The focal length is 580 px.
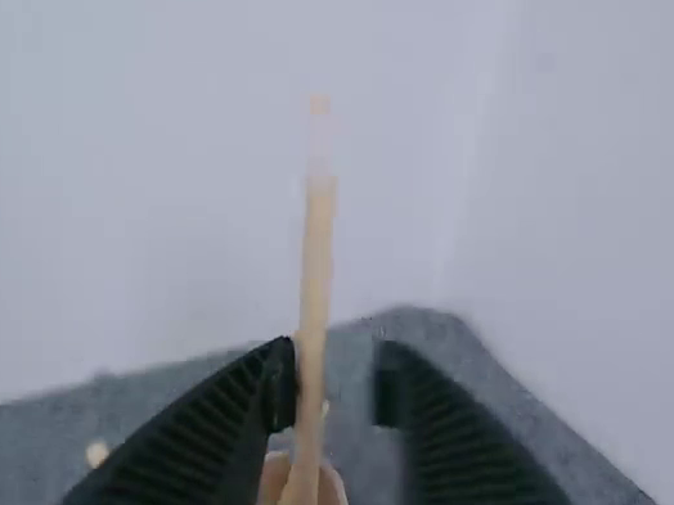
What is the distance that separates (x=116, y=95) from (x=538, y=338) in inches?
15.18

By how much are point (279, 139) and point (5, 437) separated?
0.268 meters

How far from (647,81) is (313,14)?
219mm

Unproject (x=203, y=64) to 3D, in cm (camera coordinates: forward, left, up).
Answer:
(36.1, 8.3, 11.8)

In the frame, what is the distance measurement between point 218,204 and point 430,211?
200mm

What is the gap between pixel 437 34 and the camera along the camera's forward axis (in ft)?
1.400

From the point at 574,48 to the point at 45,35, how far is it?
33.9 centimetres

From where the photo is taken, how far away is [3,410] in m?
0.396

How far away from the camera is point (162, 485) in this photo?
82 mm

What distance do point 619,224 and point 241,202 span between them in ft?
0.894

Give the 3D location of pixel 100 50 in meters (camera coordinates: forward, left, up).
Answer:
(0.330, 0.135, 0.116)

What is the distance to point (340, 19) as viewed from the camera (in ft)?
1.266

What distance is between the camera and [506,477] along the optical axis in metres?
0.088

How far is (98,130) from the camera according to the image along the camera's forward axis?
0.353 m

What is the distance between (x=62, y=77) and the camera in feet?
1.077

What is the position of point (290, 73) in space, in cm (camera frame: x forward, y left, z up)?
(39.1, 3.2, 12.1)

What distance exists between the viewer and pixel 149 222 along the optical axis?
40.3cm

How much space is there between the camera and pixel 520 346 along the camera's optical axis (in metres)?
0.530
